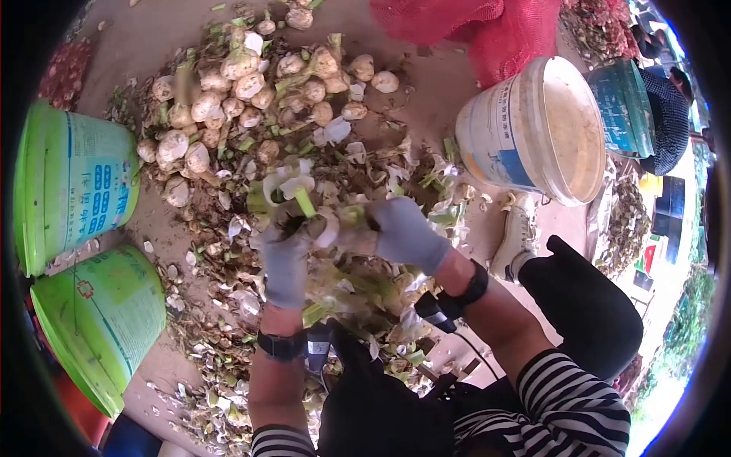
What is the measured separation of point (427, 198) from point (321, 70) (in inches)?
12.64

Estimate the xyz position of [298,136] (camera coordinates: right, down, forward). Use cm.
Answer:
(-13.1, -15.9, 40.7)

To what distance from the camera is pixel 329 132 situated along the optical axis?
389mm

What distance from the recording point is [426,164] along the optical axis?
0.461 m

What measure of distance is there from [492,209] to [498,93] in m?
0.292

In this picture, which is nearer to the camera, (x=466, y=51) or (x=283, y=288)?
(x=283, y=288)

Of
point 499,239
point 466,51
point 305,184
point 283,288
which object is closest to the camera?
point 283,288

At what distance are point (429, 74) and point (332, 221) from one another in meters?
0.402

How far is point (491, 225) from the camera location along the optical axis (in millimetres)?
526

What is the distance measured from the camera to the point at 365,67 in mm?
361

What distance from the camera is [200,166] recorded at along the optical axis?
0.312 metres

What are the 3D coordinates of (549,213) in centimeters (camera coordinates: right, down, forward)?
(57.8, -2.3, 58.3)

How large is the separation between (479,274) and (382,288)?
0.483ft

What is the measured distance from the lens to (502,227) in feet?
1.759

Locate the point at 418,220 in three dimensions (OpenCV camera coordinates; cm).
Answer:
(5.8, 0.1, 26.6)

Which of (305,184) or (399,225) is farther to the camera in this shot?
(305,184)

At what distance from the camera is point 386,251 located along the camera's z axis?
268 millimetres

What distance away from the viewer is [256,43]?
26.9cm

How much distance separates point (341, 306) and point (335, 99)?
371mm

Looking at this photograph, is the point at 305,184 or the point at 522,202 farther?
the point at 522,202

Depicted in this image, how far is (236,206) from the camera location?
407 mm

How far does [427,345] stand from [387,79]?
0.635m

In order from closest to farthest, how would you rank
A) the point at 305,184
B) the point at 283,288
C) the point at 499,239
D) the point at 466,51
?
the point at 283,288 → the point at 305,184 → the point at 466,51 → the point at 499,239
